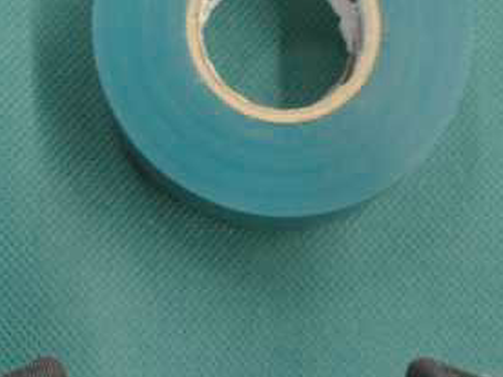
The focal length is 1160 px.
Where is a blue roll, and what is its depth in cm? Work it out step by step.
Location: (248, 161)
Edges: (99, 67), (467, 67)
Apparent span = 467 - 99 = 368 px
Physical span ≈ 7.0 cm
Depth = focal length × physical span / apparent span = 1160 × 7.0 / 368 = 22.1 cm
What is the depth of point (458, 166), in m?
0.236
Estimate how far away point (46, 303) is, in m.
0.231
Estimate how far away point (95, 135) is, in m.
0.233
